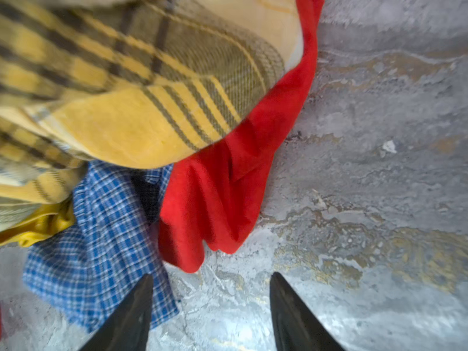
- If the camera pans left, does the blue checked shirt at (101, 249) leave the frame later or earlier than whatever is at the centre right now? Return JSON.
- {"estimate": "later"}
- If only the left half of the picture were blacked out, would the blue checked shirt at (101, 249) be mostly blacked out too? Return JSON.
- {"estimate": "yes"}
